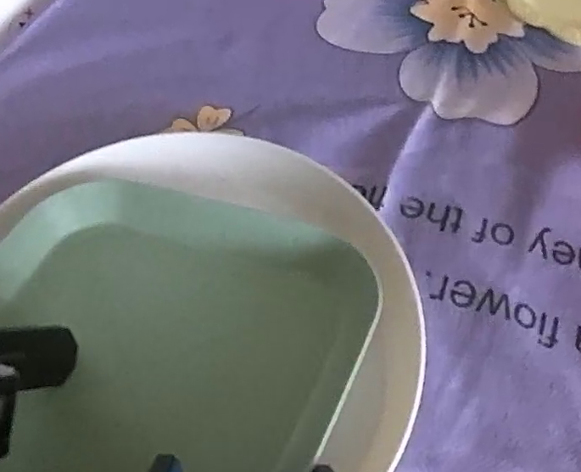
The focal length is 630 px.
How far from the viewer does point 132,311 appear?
0.632 ft

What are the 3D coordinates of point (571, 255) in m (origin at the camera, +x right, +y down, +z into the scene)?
(0.110, 0.005, 0.230)

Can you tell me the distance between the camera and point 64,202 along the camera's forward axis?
0.218m

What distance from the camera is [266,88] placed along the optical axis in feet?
0.994

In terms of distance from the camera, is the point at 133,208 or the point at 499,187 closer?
the point at 133,208

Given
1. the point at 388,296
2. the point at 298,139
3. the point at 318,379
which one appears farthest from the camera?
the point at 298,139

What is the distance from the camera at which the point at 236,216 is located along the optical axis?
0.659 feet

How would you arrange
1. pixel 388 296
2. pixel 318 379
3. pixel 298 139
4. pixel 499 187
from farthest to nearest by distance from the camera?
pixel 298 139 → pixel 499 187 → pixel 388 296 → pixel 318 379

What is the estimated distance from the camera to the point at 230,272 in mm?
200

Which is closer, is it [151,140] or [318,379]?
[318,379]

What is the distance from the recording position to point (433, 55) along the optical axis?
308mm

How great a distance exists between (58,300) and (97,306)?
0.016 meters

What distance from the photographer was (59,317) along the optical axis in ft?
0.639

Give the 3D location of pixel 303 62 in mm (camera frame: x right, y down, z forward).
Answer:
(7, -88, 313)

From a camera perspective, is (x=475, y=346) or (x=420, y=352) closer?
(x=420, y=352)

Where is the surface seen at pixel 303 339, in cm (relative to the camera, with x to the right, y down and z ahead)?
(0.4, 3.0, 18.1)

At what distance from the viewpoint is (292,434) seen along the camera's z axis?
6.30 inches

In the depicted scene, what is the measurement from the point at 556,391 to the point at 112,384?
147 mm

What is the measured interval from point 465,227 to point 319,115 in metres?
0.088

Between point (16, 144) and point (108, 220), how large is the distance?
12.4 centimetres

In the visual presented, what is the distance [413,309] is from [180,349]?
7.4 cm

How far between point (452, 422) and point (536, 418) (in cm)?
3.0

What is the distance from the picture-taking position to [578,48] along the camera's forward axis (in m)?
0.302
